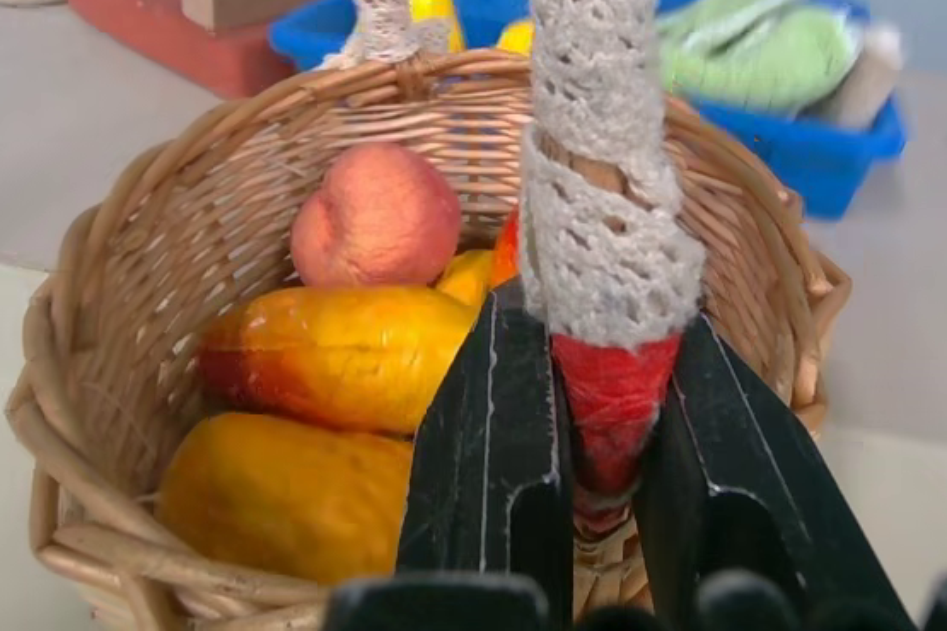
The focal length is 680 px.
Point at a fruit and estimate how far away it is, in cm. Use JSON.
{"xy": [377, 224], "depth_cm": 23.5}
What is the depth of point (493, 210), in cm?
28.8
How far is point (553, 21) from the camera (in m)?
0.063
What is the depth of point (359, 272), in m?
0.233
